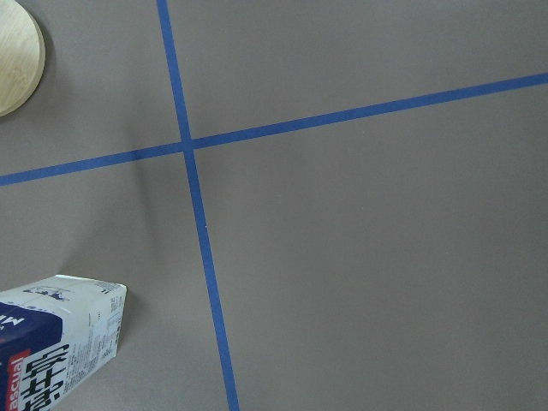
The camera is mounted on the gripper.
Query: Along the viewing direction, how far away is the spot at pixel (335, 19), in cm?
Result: 38.7
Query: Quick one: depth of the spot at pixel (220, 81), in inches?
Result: 15.4
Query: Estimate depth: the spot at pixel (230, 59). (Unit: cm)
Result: 39.0
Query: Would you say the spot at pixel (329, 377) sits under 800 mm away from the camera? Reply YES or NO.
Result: YES
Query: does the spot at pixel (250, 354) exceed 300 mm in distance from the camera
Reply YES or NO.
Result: YES
